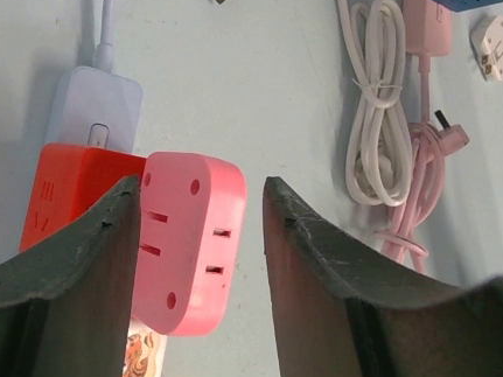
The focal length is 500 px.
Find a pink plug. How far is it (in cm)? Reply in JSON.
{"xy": [194, 192], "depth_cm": 18.2}
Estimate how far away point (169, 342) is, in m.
0.325
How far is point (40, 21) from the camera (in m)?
0.281
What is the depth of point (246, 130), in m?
0.365
